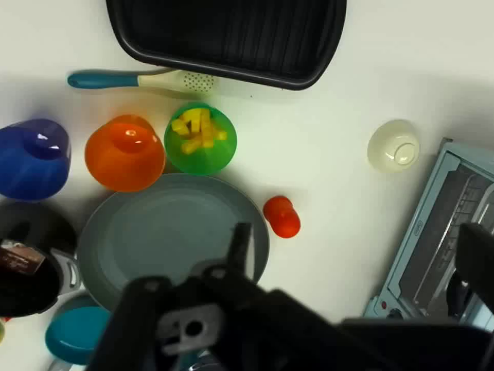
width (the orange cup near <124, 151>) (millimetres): 81
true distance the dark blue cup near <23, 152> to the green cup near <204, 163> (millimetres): 184
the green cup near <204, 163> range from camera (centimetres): 43.6
